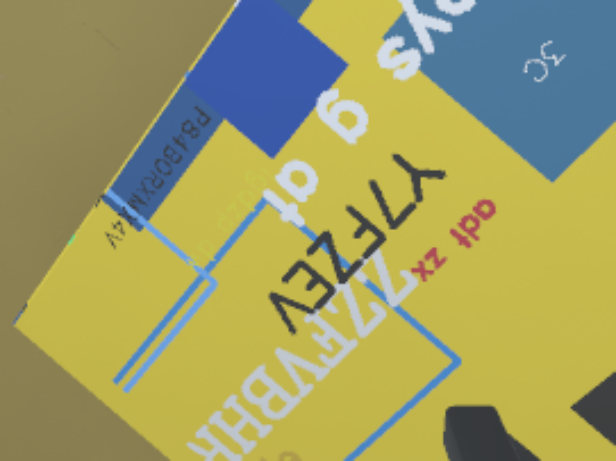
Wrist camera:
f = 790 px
1. Is the box at 571,132 or is the spot at 155,44 the farther one from the camera?
the spot at 155,44
2. I'd like the distance from the camera to the spot at 171,414.
about 8.2 inches
3. Checking: how far is the spot at 144,287 from my camera right now?
about 7.7 inches
4. what depth is the spot at 312,369 at
about 7.5 inches
